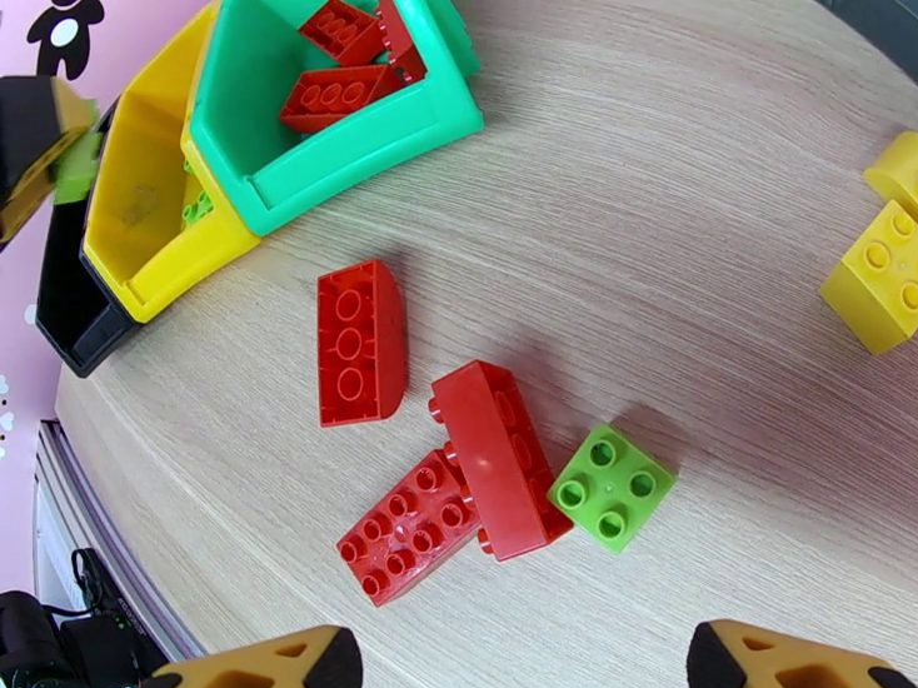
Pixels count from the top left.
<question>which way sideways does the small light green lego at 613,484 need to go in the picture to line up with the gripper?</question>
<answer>left</answer>
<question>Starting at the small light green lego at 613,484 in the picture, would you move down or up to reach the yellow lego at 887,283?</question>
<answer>up</answer>
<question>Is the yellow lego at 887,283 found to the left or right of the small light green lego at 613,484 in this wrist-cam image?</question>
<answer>right</answer>
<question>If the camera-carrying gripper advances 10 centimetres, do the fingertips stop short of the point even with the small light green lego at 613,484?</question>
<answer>no</answer>
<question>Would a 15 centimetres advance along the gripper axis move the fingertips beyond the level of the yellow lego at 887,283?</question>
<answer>yes</answer>
